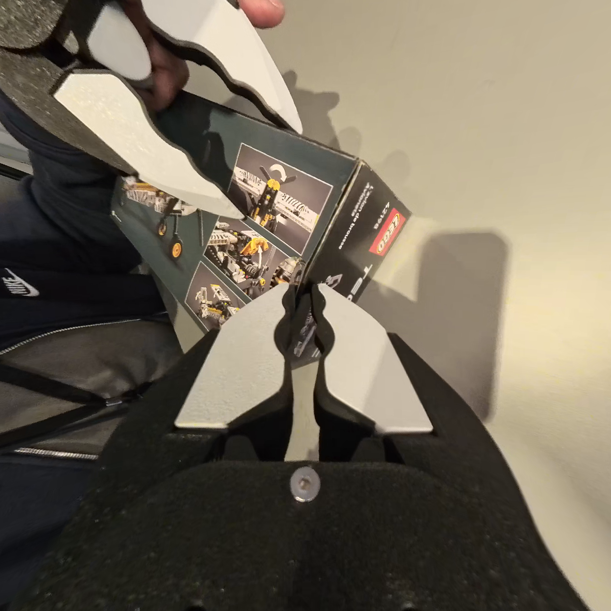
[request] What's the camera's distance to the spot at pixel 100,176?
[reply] 0.279 meters
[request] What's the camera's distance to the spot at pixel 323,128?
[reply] 0.228 meters
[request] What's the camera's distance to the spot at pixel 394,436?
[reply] 0.063 meters
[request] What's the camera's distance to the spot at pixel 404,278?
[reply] 0.191 meters
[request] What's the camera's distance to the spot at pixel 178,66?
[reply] 0.174 meters
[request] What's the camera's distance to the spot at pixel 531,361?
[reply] 0.150 meters
